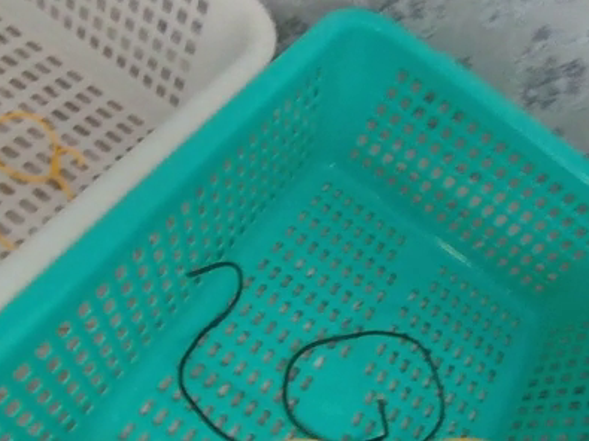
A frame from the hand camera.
please estimate depth for pixel 228,370 Approx. 33.0 cm.
Looking at this photo, what's the depth of pixel 322,404? Approx. 33.2 cm.
From the camera, how far is pixel 54,227? Approx. 24.1 cm.
From the camera, how far is the white basket located at 239,27? Approx. 32.8 cm.
how far away is the slotted teal basket located at 485,102 from the camera in this shot Approx. 33.8 cm.
In this picture, how far from the camera is pixel 90,431? Approx. 29.7 cm.
Could you estimate how far pixel 333,227 is from the camera? Approx. 39.0 cm.
I'd like the distance from the camera to pixel 293,30. Approx. 40.9 cm.
